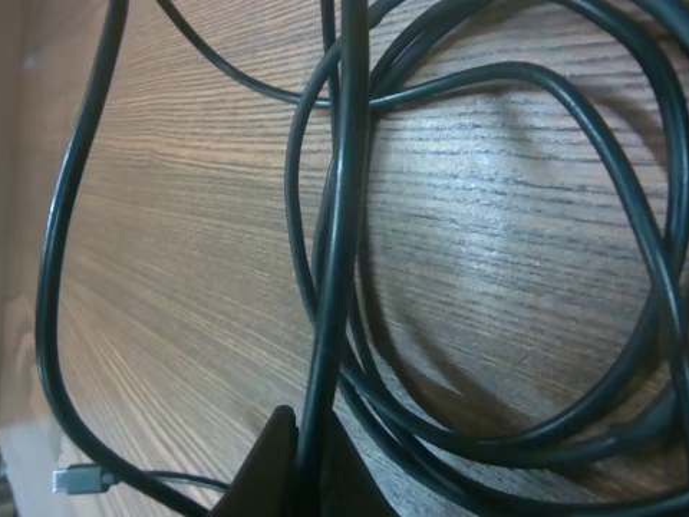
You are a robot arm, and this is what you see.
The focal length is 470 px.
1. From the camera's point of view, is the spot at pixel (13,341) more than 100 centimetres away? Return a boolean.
false
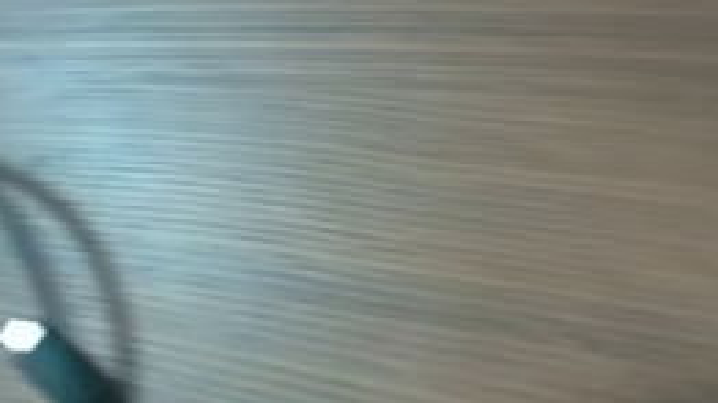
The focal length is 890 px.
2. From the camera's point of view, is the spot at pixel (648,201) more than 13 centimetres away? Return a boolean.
true
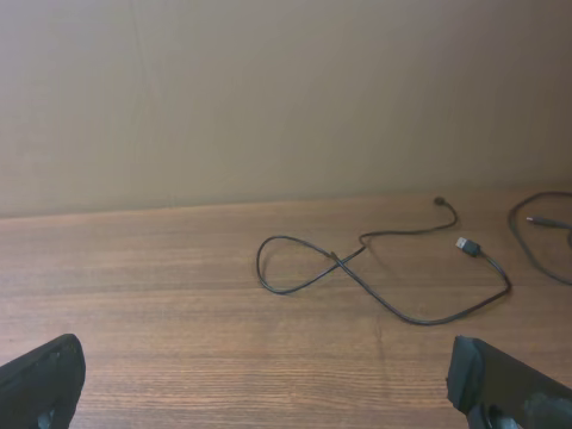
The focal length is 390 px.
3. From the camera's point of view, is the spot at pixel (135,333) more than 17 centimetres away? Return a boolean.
true
